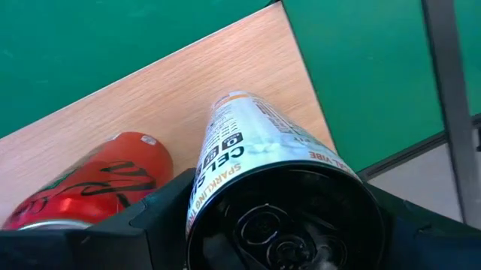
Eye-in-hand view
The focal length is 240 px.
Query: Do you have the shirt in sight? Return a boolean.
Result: False
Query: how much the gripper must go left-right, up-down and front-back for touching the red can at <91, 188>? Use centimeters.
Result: left by 7.8, down by 0.3, back by 0.4
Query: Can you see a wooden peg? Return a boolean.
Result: False
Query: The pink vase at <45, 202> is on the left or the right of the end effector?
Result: Pink vase not visible
